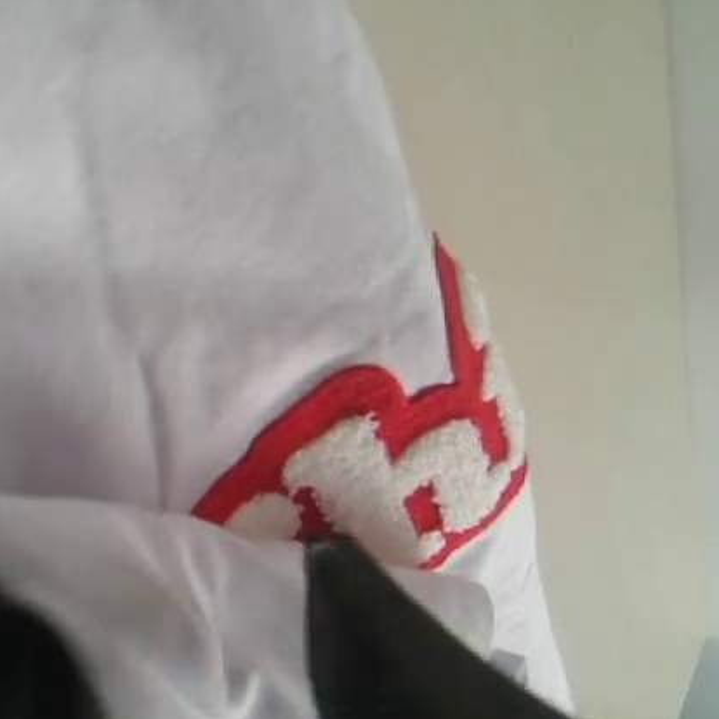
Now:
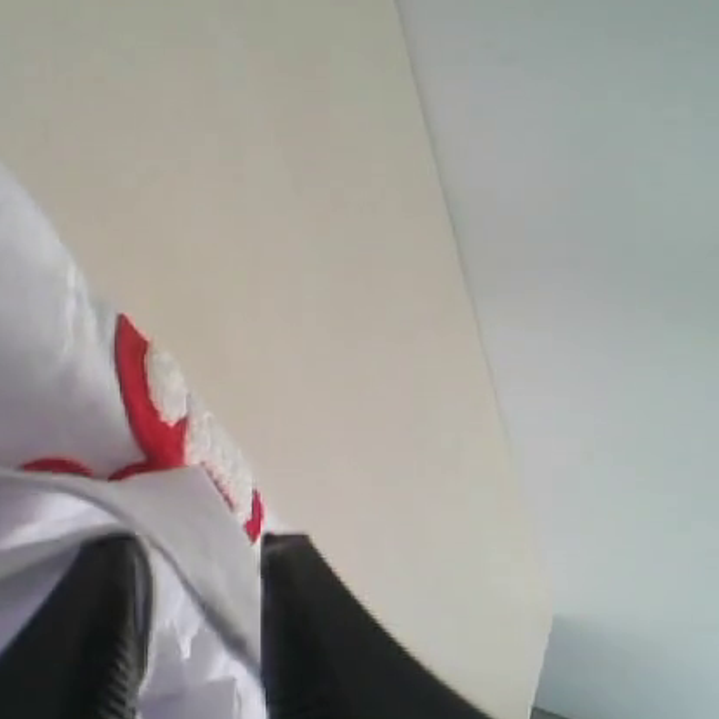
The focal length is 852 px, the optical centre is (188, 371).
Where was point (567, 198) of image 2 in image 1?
out of view
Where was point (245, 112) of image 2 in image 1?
[526, 47]
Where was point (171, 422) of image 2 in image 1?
[477, 346]
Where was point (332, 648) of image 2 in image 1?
on the gripper
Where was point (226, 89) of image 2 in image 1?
[514, 20]
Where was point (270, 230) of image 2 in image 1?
[528, 179]
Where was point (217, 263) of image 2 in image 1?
[481, 206]
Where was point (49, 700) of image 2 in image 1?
on the gripper
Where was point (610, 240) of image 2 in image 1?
out of view
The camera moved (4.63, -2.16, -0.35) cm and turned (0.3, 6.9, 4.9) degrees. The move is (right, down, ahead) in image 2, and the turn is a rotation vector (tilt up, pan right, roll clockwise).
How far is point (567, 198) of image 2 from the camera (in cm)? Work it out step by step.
Match in image 1: out of view, so can't triangulate
Depth by eye ≈ 41.9 cm
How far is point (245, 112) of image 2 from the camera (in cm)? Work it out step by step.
Match in image 1: (526, 47)
Lens distortion: small
Without the rotation = (526, 47) rotated by (-0.3, -6.9, -4.9) degrees = (385, 42)
Parallax in x = 385 − 245 = 140 px
Pixels from centre = 385 − 188 = 197 px
Depth = (focal length × move right − pixels from centre × move ahead) ÷ parallax = (852 × 4.63 − 197 × (-0.35)) ÷ 140 = (3944.76 − (-68.95)) ÷ 140 = 4013.71 ÷ 140 = 28.7 cm
